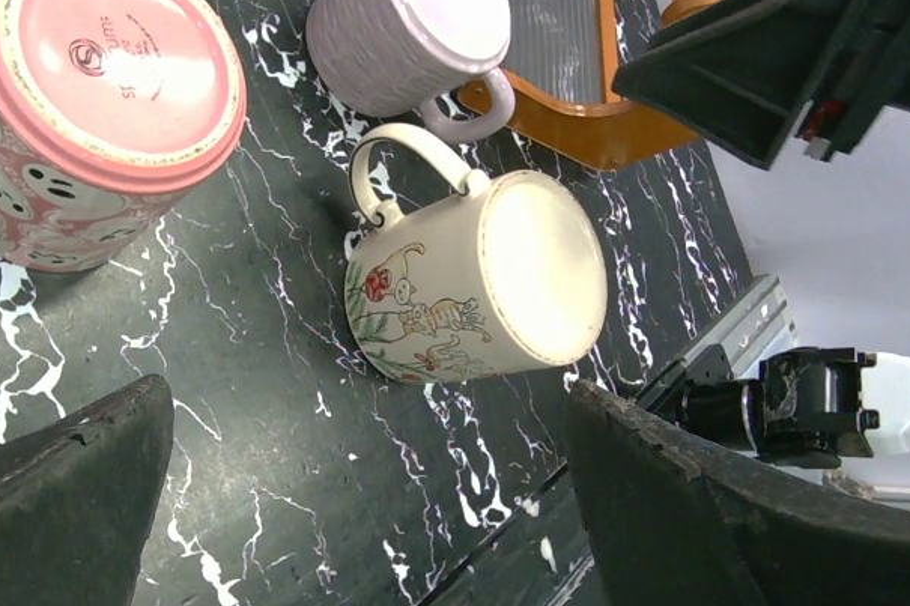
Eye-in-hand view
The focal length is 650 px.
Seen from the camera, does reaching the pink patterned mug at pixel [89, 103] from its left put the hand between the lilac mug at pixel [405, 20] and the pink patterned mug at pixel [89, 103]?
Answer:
no
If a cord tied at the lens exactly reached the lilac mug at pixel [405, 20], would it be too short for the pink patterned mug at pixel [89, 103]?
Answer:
no
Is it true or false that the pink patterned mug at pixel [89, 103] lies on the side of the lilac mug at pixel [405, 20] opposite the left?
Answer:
false
